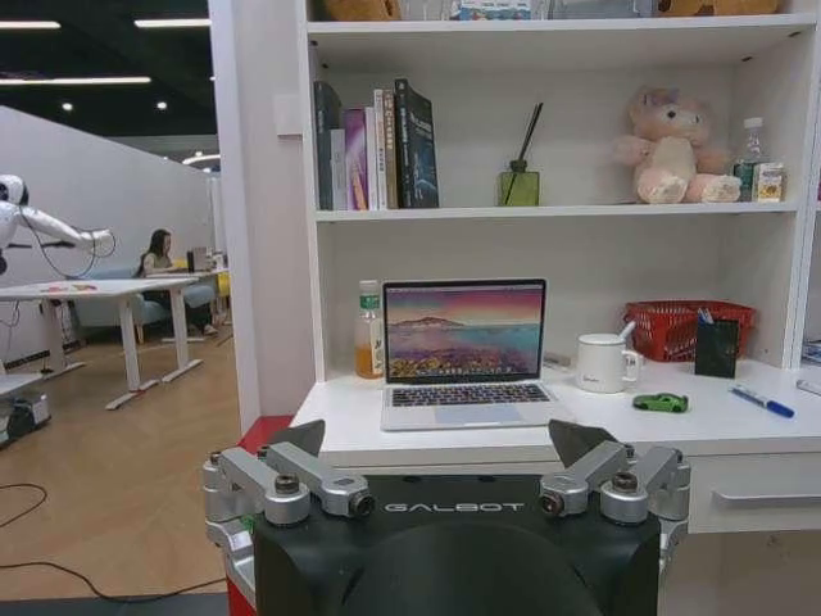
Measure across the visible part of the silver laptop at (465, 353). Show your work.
Real size ≈ 29.2 cm
Edges: (386, 356), (540, 352)
Apparent size = √((540 − 386)² + (356 − 352)²) = 154 px
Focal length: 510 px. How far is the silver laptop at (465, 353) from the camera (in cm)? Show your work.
Distance from the camera = focal length × real size ÷ apparent size = 510 × 29.2 ÷ 154 = 96.7 cm
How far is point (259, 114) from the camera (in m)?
1.189
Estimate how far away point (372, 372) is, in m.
1.052
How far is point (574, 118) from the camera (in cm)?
119.6
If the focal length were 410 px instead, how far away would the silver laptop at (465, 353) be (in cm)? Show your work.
Distance from the camera = focal length × real size ÷ apparent size = 410 × 29.2 ÷ 154 = 77.7 cm
